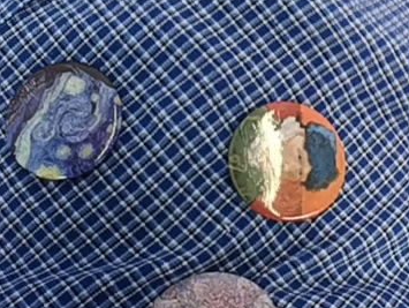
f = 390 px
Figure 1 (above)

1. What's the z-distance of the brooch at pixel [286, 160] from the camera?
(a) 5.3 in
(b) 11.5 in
(a) 5.3 in
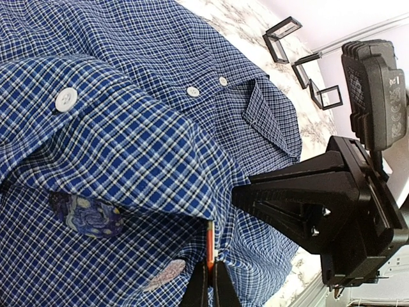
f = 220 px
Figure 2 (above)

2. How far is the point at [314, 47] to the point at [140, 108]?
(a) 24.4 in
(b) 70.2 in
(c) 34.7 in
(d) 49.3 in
(c) 34.7 in
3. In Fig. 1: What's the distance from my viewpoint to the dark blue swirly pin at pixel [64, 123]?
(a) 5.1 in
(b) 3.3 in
(a) 5.1 in
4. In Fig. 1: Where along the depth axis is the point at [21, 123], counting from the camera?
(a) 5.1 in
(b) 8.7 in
(a) 5.1 in
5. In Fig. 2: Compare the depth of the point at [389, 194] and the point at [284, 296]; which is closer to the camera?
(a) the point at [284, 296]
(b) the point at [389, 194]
(b) the point at [389, 194]
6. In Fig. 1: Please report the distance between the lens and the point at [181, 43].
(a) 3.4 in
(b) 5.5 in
(b) 5.5 in
